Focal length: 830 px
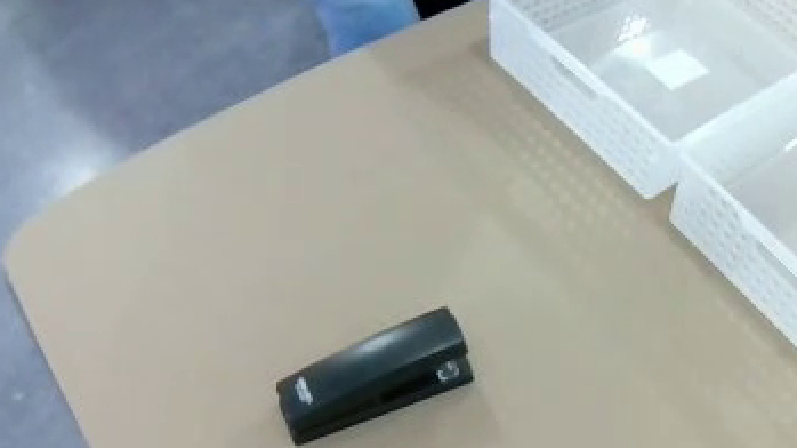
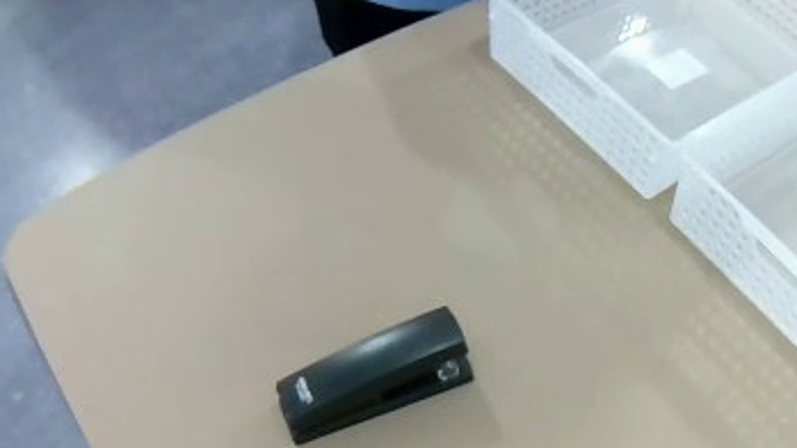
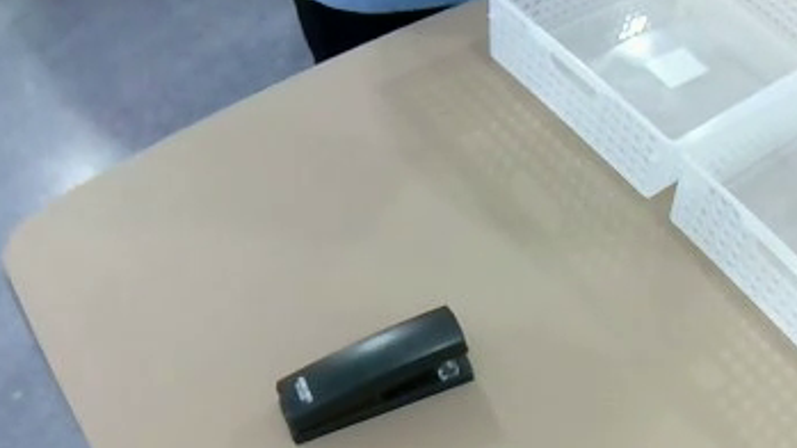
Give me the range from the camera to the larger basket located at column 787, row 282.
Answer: I'd say 0.529 metres.
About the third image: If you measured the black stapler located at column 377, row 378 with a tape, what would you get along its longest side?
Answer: Looks like 0.114 metres.
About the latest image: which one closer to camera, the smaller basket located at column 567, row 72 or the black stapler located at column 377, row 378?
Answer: The black stapler is closest.
